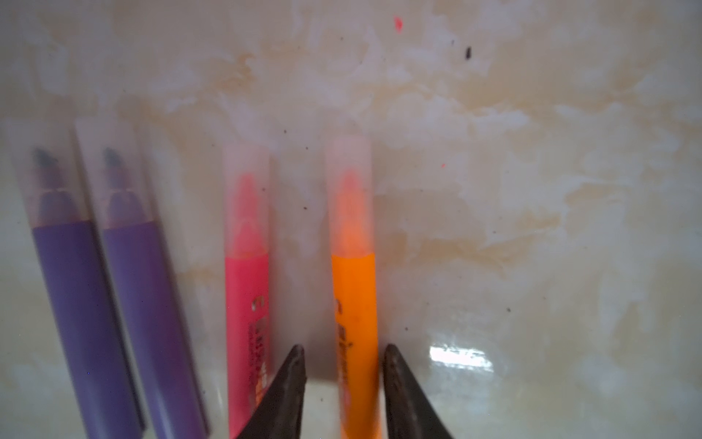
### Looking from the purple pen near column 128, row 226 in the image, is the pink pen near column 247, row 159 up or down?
up

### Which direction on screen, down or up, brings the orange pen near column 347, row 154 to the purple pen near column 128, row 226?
down

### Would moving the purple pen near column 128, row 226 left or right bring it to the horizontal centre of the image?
right

